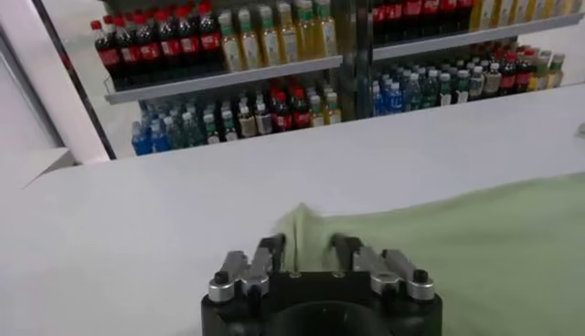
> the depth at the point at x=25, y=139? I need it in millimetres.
The point at x=25, y=139 is at a depth of 1736 millimetres.
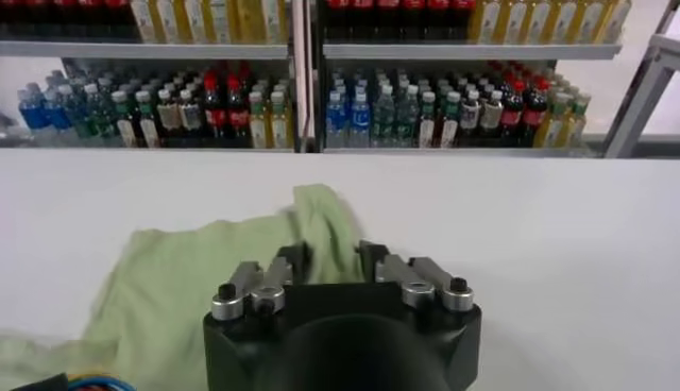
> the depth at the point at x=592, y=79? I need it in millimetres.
The point at x=592, y=79 is at a depth of 1136 millimetres.
